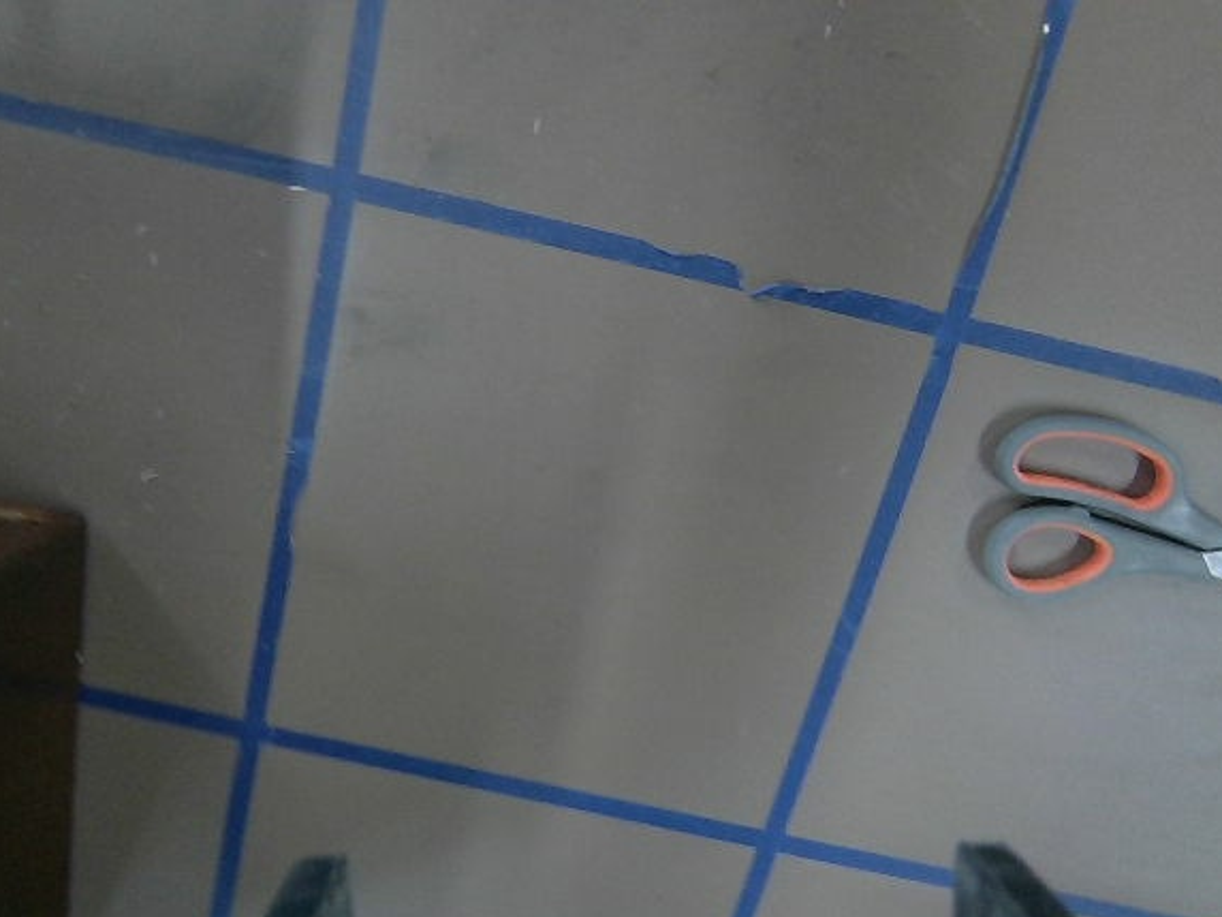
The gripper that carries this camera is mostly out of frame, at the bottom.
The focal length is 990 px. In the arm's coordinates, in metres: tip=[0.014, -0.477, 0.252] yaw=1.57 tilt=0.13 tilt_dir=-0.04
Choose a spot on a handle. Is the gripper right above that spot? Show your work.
Handle: pixel (1158, 507)
Where the gripper would land: (608, 517)
Gap right in the picture ≈ 0.216 m
Gap up in the picture ≈ 0.002 m
Picture right, in the arm's axes = (cos(yaw), sin(yaw)) = (cos(1.57), sin(1.57)) = (0.001, 1.000)
Picture up, in the arm's axes = (-sin(yaw), cos(yaw)) = (-1.000, 0.001)
Move = gap right * picture right + gap up * picture up = 0.216 * (0.001, 1.000) + 0.002 * (-1.000, 0.001) = (-0.002, 0.216) m
Target = tip + move = (0.014, -0.477) + (-0.002, 0.216) = (0.012, -0.261) m
Length of the move = sqrt((-0.002)^2 + 0.216^2) = 0.216 m
Lined up (within 0.02 m)? 0.216 >= 0.02, so no
